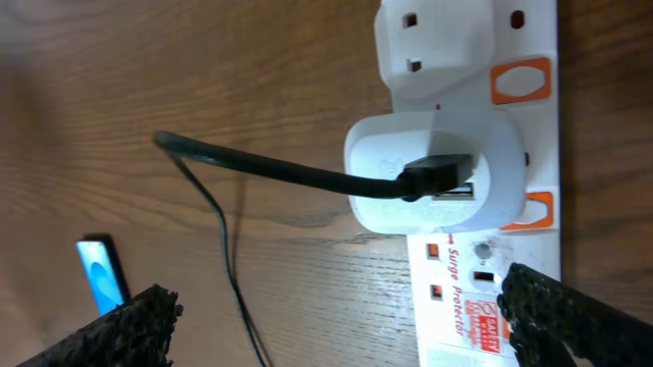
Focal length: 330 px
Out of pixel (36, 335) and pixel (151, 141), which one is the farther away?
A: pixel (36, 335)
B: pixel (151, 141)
A
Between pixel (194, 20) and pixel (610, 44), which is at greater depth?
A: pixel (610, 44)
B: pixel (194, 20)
B
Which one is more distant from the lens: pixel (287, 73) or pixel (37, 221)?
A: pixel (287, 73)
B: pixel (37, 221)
B
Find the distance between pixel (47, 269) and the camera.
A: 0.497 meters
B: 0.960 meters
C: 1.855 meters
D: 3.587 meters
A
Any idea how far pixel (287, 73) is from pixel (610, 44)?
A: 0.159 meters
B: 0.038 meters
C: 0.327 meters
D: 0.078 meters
A
